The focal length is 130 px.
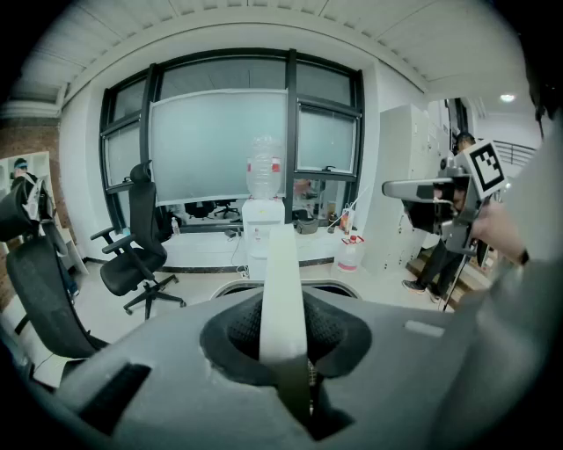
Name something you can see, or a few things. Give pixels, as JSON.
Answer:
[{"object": "small lamp", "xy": [508, 97]}, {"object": "handle", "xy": [283, 282]}, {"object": "windows", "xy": [221, 145]}]

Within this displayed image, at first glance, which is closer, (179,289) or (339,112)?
(179,289)

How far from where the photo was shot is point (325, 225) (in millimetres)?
1748

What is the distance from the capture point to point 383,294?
1112 millimetres

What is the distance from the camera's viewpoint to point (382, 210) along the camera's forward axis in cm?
124.4

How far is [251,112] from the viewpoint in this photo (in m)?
1.156

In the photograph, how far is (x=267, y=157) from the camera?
0.815m

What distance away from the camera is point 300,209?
176.3 cm

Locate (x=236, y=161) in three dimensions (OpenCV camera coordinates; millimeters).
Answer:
(-503, -670, 1333)

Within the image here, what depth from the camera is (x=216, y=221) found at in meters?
1.640

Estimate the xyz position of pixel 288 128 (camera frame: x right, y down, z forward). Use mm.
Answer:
(62, -997, 1237)

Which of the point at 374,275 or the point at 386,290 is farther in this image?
the point at 374,275

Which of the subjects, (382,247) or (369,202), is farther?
(369,202)

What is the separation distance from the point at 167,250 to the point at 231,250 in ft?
2.481

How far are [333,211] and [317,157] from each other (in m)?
0.845

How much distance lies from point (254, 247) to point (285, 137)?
1.200m

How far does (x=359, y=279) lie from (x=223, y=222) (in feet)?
5.980

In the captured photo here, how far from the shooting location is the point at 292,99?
1112 mm
